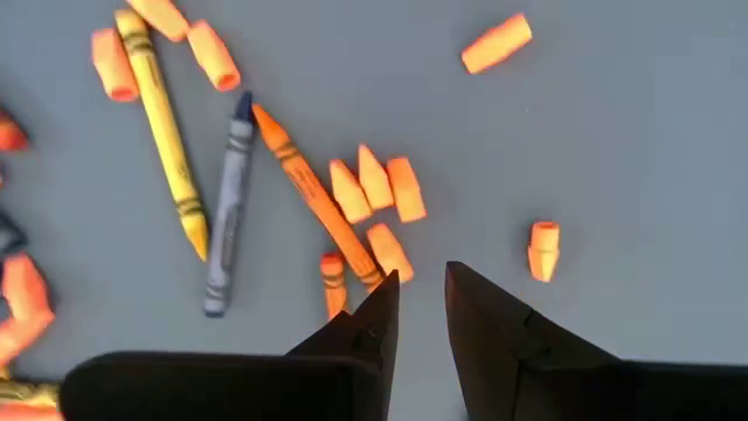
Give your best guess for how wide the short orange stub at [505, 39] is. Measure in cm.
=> 1.2 cm.
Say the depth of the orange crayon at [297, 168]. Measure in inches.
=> 5.7 in.
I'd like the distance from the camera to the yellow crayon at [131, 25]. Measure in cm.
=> 13.1 cm.
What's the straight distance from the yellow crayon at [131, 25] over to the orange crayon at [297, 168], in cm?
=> 7.5 cm.
